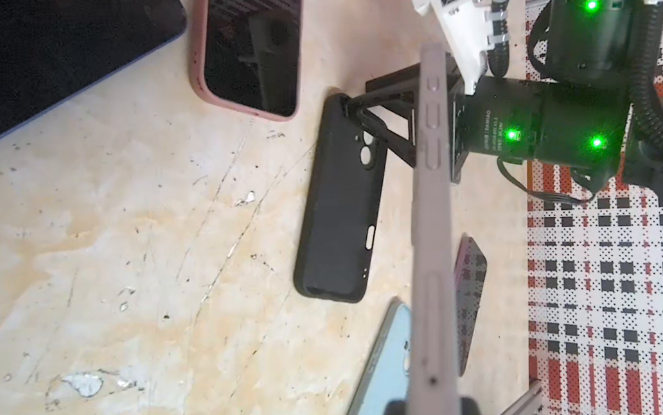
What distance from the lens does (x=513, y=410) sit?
25.49 inches

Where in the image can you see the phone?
(432, 264)

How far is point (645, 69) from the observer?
0.23 metres

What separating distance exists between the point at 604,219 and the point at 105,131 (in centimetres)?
77.2

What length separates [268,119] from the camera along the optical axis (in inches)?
12.10

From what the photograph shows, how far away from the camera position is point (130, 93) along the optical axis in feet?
0.80

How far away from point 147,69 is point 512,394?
0.65 meters

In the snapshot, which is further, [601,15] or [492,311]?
[492,311]

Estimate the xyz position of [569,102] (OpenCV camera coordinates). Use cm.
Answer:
(16.2, -6.7, 26.6)

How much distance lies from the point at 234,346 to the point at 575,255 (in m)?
0.69

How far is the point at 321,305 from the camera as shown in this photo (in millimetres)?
342

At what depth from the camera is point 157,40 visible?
0.799 ft

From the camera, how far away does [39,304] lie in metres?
0.22

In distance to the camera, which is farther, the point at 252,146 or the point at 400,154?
the point at 400,154

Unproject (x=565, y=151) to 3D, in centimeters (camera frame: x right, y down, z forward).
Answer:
(16.1, -3.6, 27.1)

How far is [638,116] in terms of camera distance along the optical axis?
0.23m

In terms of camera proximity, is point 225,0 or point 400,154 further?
point 400,154

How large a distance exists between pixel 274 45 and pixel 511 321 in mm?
559
